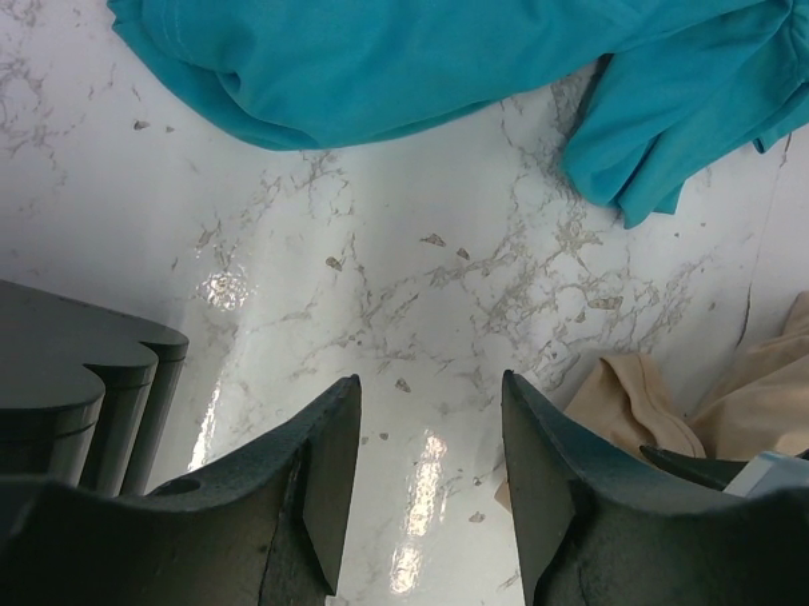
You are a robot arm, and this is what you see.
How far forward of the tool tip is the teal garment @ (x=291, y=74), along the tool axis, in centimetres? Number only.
17.5

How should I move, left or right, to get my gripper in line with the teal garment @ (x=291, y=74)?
left

